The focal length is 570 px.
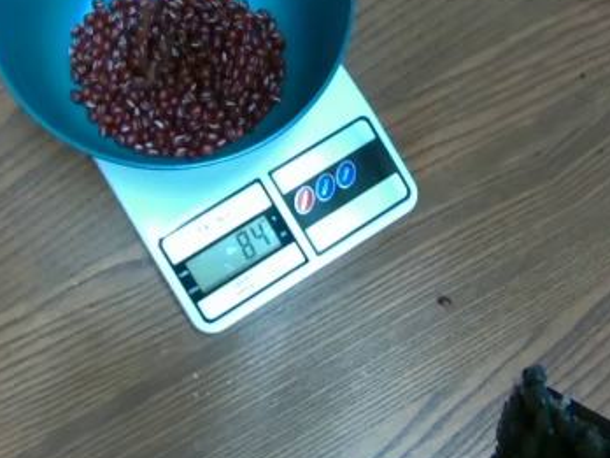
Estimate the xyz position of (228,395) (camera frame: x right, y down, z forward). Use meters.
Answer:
(-0.044, 0.095, 0.327)

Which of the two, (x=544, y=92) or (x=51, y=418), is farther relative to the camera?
(x=544, y=92)

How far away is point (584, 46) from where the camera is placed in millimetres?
391

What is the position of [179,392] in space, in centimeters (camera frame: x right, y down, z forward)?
(-7.2, 9.3, 32.3)

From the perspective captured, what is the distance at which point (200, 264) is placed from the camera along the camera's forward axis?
1.032 ft

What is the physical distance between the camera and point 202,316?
12.38 inches

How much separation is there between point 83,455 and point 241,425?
0.09 metres

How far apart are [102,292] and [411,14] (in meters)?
0.26

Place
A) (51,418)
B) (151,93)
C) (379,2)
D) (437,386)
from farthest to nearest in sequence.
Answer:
(379,2), (437,386), (51,418), (151,93)

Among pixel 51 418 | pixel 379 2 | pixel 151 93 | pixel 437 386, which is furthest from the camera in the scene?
pixel 379 2

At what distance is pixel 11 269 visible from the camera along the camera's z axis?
1.031ft

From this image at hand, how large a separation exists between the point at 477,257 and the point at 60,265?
25.0 cm

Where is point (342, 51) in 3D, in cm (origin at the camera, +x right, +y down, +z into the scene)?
(1.6, -7.9, 25.6)

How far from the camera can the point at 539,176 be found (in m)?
0.38

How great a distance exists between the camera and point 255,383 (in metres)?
0.33

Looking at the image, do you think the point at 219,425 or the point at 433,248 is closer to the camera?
the point at 219,425

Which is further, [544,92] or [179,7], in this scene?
[544,92]

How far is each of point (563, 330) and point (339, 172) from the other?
0.552 ft

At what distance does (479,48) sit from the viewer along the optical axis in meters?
0.38

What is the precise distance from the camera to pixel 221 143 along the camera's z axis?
293 mm

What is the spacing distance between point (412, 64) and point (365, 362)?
18.8cm

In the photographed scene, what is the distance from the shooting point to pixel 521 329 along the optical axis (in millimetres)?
361

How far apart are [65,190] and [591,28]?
1.165 ft
